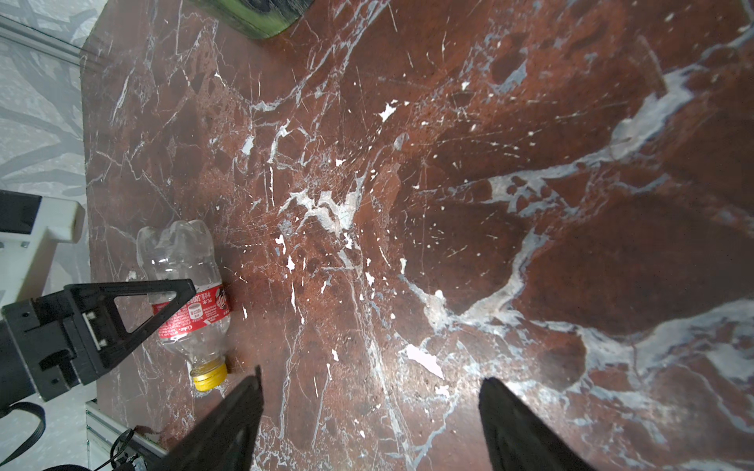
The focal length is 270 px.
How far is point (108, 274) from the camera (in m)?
0.49
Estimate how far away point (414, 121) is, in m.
0.17
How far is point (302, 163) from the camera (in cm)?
22.9
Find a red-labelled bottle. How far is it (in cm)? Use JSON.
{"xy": [180, 249], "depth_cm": 24.2}
